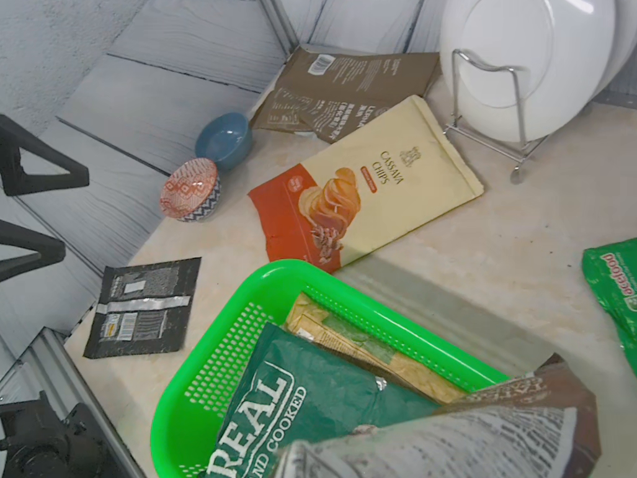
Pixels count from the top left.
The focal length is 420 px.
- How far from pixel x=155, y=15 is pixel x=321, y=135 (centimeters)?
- ~34.1 centimeters
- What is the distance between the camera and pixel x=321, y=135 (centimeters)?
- Estimated at 68.1 centimeters.
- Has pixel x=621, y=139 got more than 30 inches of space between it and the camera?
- No.
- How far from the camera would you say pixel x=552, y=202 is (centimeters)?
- I'd estimate 49.5 centimeters.
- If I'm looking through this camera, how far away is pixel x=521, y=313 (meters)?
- I'd say 0.446 meters.
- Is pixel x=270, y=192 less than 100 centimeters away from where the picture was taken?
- Yes.
